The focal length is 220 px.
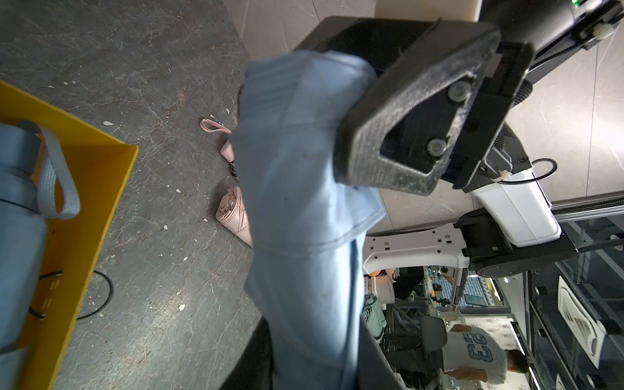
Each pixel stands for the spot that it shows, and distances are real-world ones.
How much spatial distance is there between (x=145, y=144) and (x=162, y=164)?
0.03 m

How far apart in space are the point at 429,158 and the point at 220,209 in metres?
0.33

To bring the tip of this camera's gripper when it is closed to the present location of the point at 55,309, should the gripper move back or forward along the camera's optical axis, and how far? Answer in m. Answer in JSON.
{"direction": "forward", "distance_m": 0.025}

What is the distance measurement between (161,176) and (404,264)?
426 millimetres

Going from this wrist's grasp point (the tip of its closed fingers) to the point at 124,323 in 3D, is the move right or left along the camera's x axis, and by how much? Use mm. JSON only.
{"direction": "left", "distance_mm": 196}

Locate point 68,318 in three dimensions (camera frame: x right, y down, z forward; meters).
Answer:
(-0.125, 0.064, 0.112)

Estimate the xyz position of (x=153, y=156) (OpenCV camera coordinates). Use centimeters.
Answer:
(-21.2, -3.7, 29.2)

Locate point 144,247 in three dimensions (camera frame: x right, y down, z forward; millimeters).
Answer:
(-199, 68, 259)

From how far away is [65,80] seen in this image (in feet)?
0.76

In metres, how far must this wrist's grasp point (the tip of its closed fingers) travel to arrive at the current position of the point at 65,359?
0.25

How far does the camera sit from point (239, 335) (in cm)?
34.4

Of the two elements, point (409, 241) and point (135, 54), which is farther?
point (409, 241)

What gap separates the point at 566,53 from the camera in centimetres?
15.1

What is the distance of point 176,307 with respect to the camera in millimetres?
275

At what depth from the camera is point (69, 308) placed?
116 mm

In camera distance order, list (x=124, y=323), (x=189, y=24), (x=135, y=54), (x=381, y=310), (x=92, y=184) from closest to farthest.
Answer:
(x=92, y=184) < (x=124, y=323) < (x=135, y=54) < (x=189, y=24) < (x=381, y=310)

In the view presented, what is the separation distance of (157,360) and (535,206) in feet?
1.54

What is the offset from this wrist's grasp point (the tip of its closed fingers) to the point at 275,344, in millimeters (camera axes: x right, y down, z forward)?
(-11, -4, -28)

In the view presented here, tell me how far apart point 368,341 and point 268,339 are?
3.1cm

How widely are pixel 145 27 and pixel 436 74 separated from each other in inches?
16.91

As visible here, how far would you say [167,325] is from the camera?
0.858 feet

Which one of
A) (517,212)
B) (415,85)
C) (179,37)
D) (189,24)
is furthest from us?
(189,24)

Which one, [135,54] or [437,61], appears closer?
[437,61]

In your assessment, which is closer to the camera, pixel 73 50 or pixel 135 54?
pixel 73 50

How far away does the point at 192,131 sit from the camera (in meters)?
0.36

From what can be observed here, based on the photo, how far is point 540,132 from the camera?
625 millimetres

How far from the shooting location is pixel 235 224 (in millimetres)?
352
